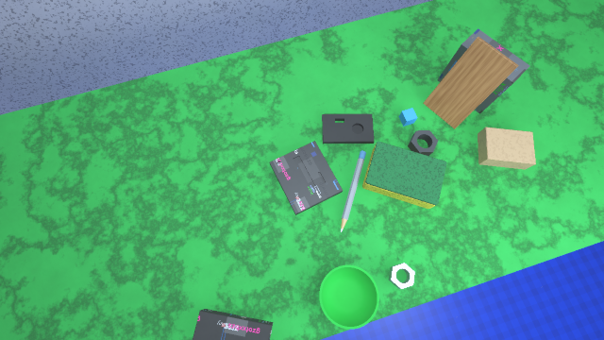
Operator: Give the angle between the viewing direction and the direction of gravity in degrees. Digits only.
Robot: 18
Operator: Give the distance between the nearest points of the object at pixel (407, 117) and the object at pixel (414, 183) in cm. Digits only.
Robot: 6
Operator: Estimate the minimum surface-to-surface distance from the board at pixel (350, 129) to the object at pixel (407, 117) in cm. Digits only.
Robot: 5
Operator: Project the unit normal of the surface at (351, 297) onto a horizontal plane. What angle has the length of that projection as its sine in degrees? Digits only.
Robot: 0
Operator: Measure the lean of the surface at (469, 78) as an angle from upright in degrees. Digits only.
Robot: 28
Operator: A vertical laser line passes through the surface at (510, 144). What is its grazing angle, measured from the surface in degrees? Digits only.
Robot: 90
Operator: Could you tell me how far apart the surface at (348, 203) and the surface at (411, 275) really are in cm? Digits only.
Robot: 14
